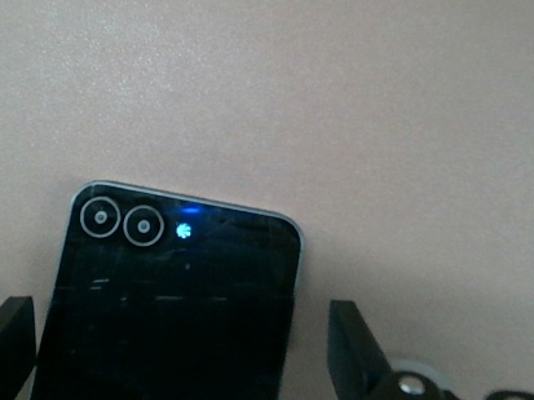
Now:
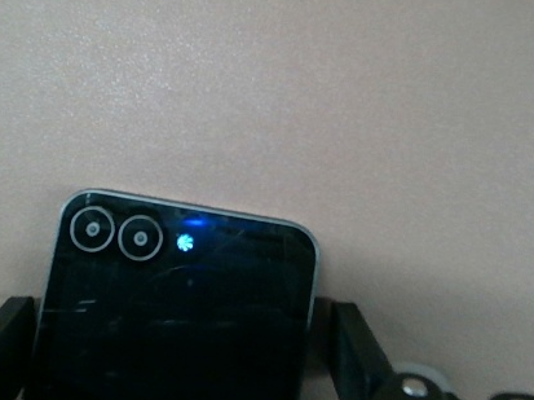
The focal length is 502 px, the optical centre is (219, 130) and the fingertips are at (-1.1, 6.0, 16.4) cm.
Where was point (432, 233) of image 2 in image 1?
[407, 227]
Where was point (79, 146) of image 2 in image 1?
[87, 141]
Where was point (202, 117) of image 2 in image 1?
[200, 116]
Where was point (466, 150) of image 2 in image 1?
[439, 152]
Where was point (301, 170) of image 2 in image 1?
[290, 167]
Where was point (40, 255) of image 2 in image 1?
[51, 240]
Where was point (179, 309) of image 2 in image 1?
[178, 288]
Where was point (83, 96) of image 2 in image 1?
[92, 95]
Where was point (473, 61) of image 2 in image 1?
[449, 71]
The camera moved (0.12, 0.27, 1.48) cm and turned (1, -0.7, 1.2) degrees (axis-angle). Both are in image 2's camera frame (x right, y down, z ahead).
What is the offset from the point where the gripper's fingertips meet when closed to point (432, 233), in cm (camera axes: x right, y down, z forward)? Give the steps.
Same point in image 1: (407, 227)
Lens distortion: small
Corrected for the turn = (407, 227) rotated by (-1, 0.7, -1.2) degrees = (417, 233)
Shift in x = 417 - 432 = -15 px
Pixels from centre = 417 - 219 = 198 px
Depth = (focal length * move right - pixels from centre * move ahead) / shift = (502 * 0.12 - 198 * 1.48) / (-15) = (60.24 - 293.04) / (-15) = -232.8 / (-15) = 15.5 cm
Right of the camera = (x - centre x) * depth / focal length = (432 - 219) * 15.5 / 502 = 6.6 cm
Down from the camera = (y - centre y) * depth / focal length = (233 - 130) * 15.5 / 502 = 3.2 cm
Offset = (right, down, depth) - fingertips = (6.6, 3.2, 15.5) - (-1.1, 6.0, 16.4) = (7.7, -2.8, -0.9) cm
Between the fingers? no
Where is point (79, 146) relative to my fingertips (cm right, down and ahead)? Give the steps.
Same point in image 1: (87, 141)
Lens distortion: small
Corrected for the turn = (87, 141) rotated by (-1, 0.7, -1.2) degrees = (94, 152)
Shift in x = 94 - 79 = 15 px
Pixels from centre = 94 - 219 = -125 px
Depth = (focal length * move right - pixels from centre * move ahead) / shift = (502 * 0.12 - (-125) * 1.48) / 15 = (60.24 - (-185)) / 15 = 245.24 / 15 = 16.3 cm
Right of the camera = (x - centre x) * depth / focal length = (79 - 219) * 16.3 / 502 = -4.5 cm
Down from the camera = (y - centre y) * depth / focal length = (146 - 130) * 16.3 / 502 = 0.5 cm
Offset = (right, down, depth) - fingertips = (-4.5, 0.5, 16.3) - (-1.1, 6.0, 16.4) = (-3.4, -5.5, -0.1) cm
Between the fingers? no
